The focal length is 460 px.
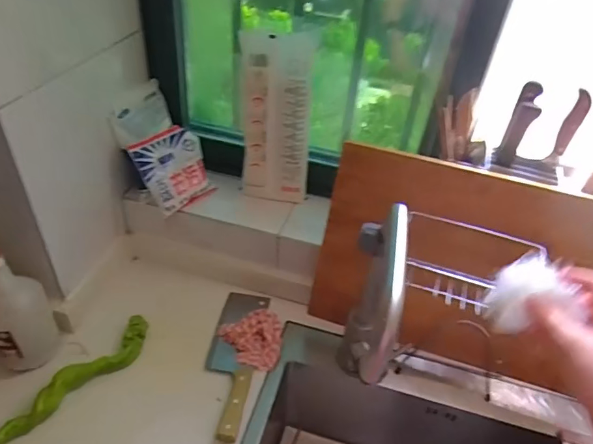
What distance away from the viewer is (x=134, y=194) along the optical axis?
85.6 centimetres

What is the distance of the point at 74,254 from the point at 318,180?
44.1 centimetres

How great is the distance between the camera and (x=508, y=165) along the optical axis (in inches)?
26.53

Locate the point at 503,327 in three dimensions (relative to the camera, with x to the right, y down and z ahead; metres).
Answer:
(0.205, 0.105, 0.460)

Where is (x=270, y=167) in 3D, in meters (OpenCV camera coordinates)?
(-0.047, -0.097, 0.825)

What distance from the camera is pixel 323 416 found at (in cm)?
93.3

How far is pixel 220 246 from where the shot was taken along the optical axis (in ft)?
2.754

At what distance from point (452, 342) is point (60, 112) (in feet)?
2.199

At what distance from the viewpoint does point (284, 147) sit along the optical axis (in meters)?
0.806

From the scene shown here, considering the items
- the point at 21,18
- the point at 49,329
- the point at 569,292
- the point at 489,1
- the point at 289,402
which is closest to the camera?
the point at 569,292

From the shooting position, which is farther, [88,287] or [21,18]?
[88,287]

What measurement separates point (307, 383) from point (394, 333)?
1.880ft

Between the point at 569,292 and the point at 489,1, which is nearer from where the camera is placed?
the point at 569,292

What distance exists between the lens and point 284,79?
739mm

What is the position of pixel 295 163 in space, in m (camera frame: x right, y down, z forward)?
(-0.002, -0.105, 0.833)

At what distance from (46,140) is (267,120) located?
0.333 metres

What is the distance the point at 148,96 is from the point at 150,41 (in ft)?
0.314

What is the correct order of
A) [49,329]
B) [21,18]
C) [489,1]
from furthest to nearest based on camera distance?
[49,329]
[489,1]
[21,18]

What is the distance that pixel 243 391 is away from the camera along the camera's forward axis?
70.3 cm

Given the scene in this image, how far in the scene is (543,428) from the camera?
705mm

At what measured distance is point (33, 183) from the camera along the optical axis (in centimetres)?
62.6

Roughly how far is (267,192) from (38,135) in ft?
1.255

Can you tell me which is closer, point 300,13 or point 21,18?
point 21,18
